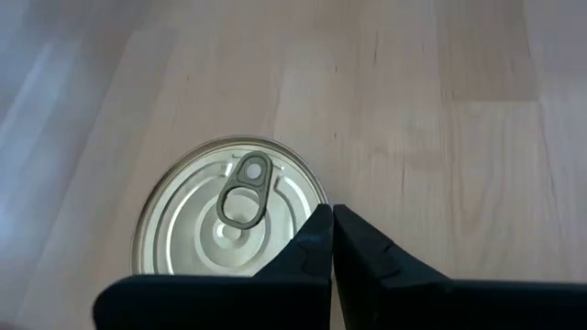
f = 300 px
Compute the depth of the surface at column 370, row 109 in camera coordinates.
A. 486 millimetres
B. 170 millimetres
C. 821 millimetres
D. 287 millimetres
B.
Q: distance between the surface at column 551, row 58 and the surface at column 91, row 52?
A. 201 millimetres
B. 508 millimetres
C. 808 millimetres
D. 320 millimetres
D.
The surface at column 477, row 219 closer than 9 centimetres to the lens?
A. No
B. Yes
A.
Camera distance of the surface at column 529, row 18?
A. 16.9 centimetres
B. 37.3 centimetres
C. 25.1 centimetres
A.
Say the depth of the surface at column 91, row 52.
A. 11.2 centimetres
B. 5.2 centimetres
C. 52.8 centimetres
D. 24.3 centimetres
D.
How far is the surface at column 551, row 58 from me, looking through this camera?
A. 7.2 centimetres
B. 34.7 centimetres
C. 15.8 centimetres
C.
